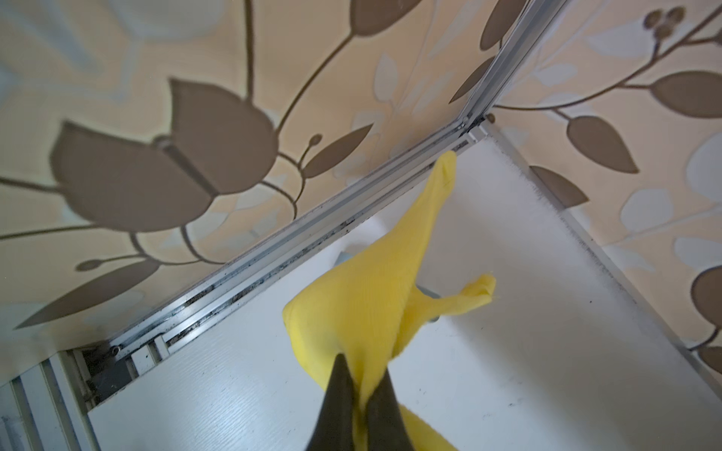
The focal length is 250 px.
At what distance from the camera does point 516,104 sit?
1.479 feet

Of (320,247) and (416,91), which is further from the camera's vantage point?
(320,247)

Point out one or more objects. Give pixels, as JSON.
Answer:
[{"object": "trousers", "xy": [374, 297]}]

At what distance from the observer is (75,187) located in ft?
0.522

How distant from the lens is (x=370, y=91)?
27.3cm

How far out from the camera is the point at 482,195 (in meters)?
0.435

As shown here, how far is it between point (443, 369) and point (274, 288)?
0.257m

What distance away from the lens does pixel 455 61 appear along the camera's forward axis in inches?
13.28

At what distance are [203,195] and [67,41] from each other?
0.463 ft

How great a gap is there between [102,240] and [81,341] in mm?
212

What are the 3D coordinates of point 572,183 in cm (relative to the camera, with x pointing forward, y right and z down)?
(43.7, 37.0, -6.6)

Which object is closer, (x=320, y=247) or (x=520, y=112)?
(x=320, y=247)

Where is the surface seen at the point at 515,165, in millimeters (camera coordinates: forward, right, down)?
(463, 285, -101)

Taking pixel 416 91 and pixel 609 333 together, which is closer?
pixel 416 91

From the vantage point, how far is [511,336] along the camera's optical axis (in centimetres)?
37.0

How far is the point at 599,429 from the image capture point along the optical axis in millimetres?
346

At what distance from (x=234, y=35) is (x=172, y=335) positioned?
0.360 m

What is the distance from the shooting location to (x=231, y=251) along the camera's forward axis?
378 millimetres
